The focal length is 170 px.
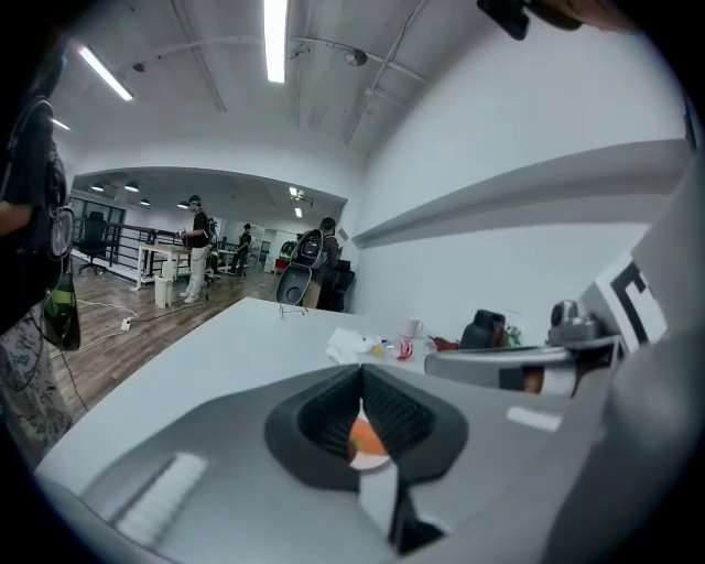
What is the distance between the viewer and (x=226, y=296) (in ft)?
8.079

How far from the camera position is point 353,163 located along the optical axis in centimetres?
243.0

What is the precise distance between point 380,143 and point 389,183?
120.3 centimetres

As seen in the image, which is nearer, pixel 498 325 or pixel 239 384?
pixel 239 384

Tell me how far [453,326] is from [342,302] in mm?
1473

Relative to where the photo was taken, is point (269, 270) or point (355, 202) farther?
point (269, 270)

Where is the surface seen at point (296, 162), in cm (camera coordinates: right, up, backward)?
(-90.1, 185.9, -217.7)

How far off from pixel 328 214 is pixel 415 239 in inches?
149.67

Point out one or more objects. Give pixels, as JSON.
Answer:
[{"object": "sausage", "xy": [368, 441]}]

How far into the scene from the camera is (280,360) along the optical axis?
0.357 m

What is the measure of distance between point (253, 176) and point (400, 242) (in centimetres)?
242.6

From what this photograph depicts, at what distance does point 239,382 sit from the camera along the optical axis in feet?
0.810

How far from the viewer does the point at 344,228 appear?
2.524 m

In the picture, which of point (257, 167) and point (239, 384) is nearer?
point (239, 384)

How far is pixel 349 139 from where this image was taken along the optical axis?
2.217m

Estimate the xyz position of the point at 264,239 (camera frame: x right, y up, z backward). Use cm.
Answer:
(-245.8, 116.2, -414.6)

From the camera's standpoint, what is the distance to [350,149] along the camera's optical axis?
7.831 ft

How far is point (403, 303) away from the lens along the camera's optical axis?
118.2 centimetres
